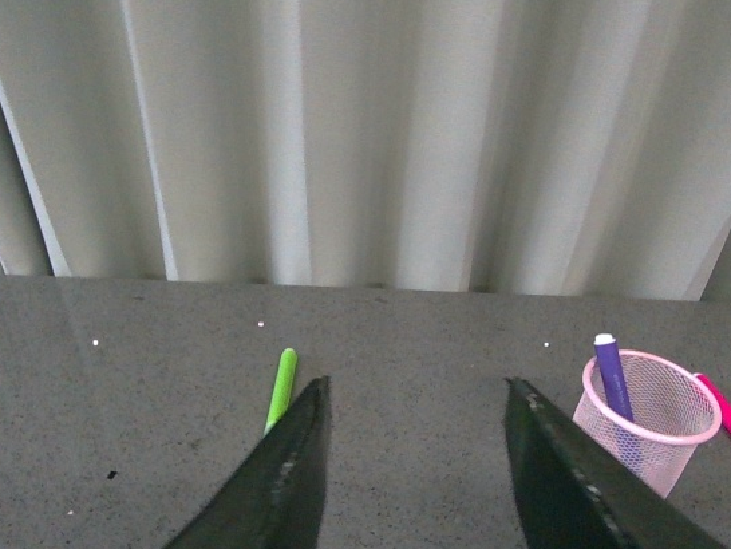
- From this vantage point, how far off is the spot at (x=251, y=192) in cm?
- around 62.4 centimetres
- Give the depth of the spot at (x=261, y=319) relative to the camera. Report lengths in cm.
- around 58.7 centimetres
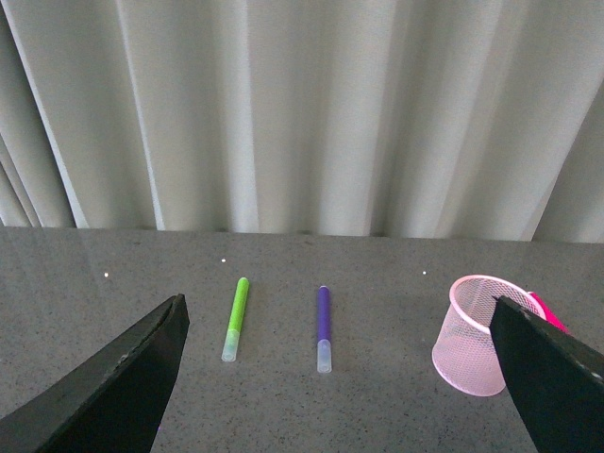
- From this vantage point, how far off is the spot at (x=162, y=305) in cm?
- around 9.2 centimetres
- Give the depth of the spot at (x=85, y=276) relative to the camera. Report lengths in cm.
- around 53.5 centimetres
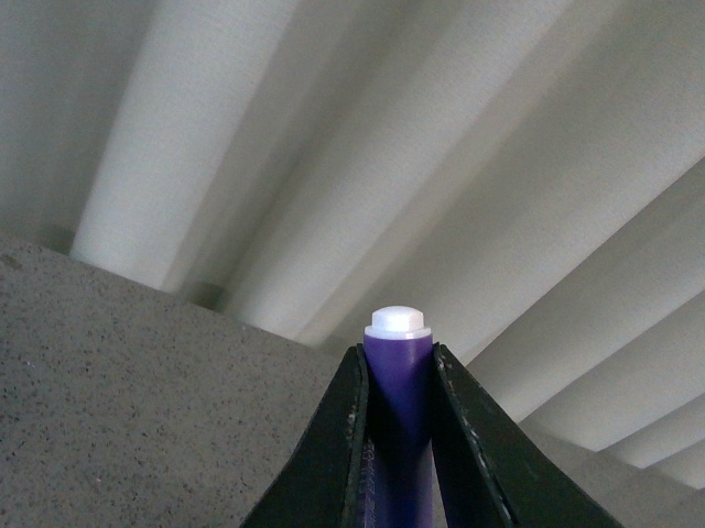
- From this vantage point, how far off is the spot at (x=444, y=364) in cm?
- around 8.9 centimetres
- Give the depth of the spot at (x=104, y=294) relative to the camera. Report lengths in cm.
- around 32.8 centimetres
